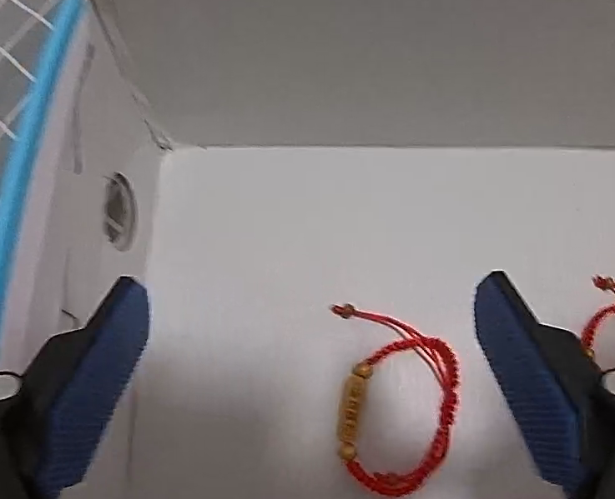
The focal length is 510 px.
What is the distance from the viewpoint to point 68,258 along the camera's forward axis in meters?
0.163

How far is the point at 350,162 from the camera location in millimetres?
261

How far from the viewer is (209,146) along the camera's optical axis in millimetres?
262

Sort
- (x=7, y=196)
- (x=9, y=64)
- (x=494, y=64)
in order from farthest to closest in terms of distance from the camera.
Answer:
1. (x=9, y=64)
2. (x=494, y=64)
3. (x=7, y=196)

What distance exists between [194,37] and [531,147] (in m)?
0.188

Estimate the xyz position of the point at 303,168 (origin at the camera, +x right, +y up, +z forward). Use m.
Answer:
(-0.002, 0.041, 0.260)

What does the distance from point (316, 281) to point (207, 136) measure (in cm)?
9.2

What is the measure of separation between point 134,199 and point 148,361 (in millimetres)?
76

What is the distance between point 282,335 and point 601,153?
20.5cm

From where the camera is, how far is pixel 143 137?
23.6 centimetres

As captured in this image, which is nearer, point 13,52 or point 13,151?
point 13,151

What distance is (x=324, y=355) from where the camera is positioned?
0.228m

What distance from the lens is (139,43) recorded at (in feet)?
0.619

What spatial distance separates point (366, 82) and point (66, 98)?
126 millimetres

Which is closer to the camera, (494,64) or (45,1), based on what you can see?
(494,64)

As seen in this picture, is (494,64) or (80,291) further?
(494,64)

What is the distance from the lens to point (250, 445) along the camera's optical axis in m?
0.214

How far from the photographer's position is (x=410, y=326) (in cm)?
23.0

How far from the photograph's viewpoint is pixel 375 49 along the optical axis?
7.66 inches

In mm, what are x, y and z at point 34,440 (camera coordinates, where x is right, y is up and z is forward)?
(-41, -31, 68)

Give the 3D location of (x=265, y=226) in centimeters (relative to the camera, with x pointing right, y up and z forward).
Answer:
(-2.0, 1.1, 25.0)

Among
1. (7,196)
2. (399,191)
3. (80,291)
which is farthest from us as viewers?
(399,191)

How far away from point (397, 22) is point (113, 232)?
144mm
